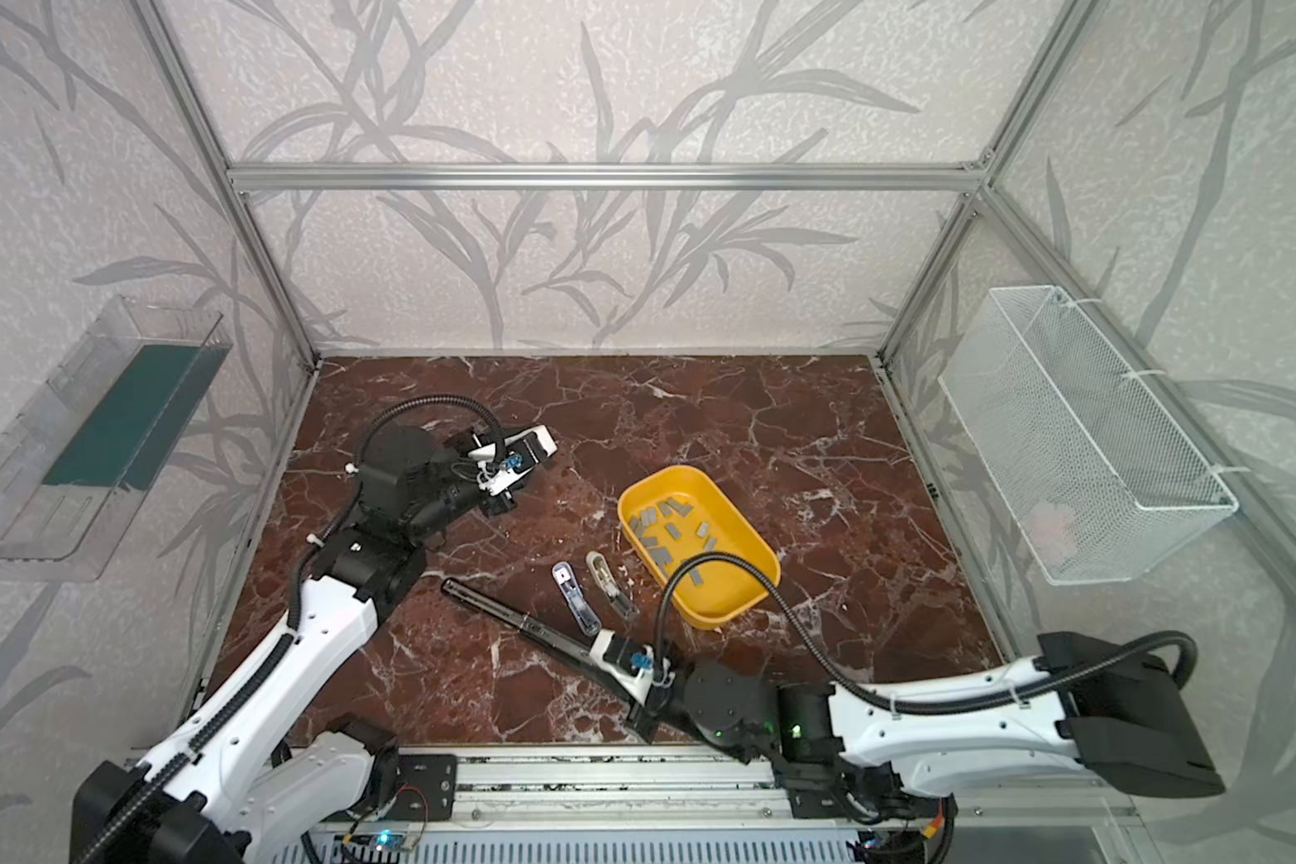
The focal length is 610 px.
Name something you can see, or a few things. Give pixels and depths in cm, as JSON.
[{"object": "white mini stapler", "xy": [608, 581], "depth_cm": 90.7}, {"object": "white wire mesh basket", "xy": [1126, 502], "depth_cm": 60.9}, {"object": "pink object in basket", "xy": [1054, 527], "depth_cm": 74.5}]
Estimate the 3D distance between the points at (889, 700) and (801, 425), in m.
0.659
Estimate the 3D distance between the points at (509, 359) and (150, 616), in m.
0.718
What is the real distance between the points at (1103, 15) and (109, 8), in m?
1.242
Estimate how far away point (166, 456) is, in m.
0.676
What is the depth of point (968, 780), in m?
0.592
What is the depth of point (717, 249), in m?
1.103
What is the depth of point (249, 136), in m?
0.923
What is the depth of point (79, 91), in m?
0.705
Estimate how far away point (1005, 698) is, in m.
0.478
